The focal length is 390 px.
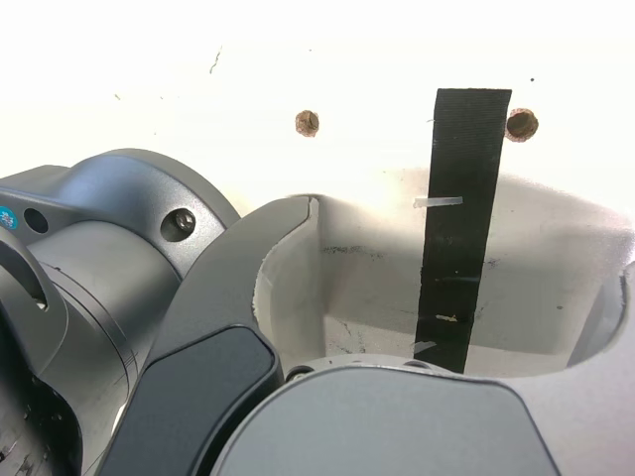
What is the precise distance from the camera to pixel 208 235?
5.51 inches

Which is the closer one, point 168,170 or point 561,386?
point 561,386

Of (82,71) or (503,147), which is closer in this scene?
(503,147)

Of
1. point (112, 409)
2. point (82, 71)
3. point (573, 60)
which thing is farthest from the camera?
point (82, 71)

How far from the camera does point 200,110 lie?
0.135 m

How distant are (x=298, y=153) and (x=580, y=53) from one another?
0.082 m

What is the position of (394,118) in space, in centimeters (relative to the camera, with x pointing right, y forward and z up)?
(2.4, 11.7, 3.6)

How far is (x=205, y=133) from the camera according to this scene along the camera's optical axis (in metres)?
0.138

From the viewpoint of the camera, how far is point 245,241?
0.311ft

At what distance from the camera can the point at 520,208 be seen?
0.117m

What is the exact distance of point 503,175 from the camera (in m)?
0.115

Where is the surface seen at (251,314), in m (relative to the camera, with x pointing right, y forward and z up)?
(-0.012, 0.076, -0.015)

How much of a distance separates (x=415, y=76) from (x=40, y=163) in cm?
16.2

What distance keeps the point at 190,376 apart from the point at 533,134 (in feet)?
0.349

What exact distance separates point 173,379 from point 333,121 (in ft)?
0.291

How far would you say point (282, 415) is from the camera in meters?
0.056

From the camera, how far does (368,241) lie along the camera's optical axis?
0.137 m

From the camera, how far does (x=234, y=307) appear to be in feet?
0.254

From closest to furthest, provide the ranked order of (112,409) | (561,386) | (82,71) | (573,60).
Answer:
(561,386), (573,60), (112,409), (82,71)

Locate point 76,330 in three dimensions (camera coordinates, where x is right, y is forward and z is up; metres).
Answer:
(-0.070, 0.113, -0.027)

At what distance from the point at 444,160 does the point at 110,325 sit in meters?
0.117

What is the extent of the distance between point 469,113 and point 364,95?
31 millimetres

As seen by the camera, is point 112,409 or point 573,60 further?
point 112,409
